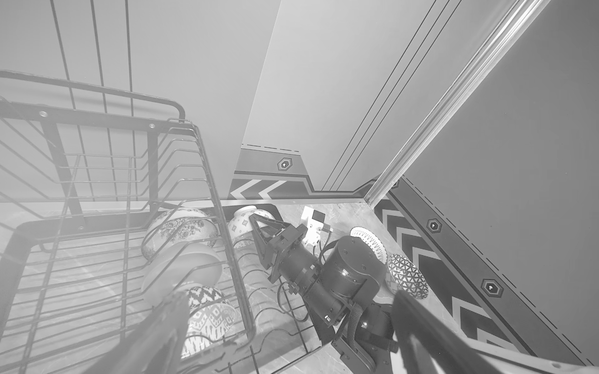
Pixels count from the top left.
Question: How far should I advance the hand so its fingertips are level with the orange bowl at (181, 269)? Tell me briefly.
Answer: The orange bowl at (181, 269): 15.9cm.

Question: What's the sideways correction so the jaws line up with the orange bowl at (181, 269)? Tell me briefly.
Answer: Approximately 15.6cm to the left.

